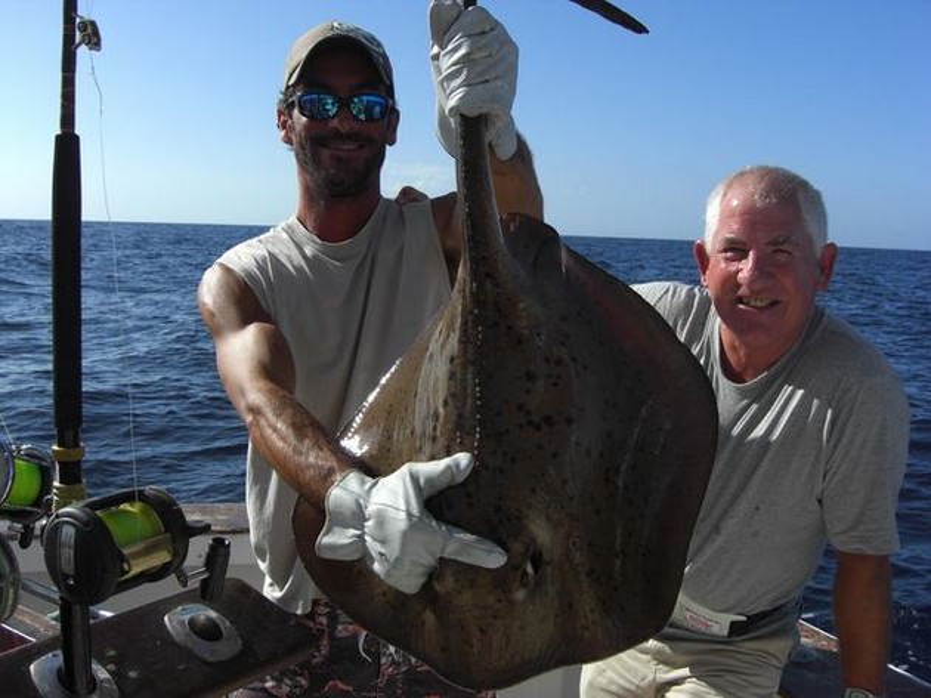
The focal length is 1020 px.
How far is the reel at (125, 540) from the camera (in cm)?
119.0
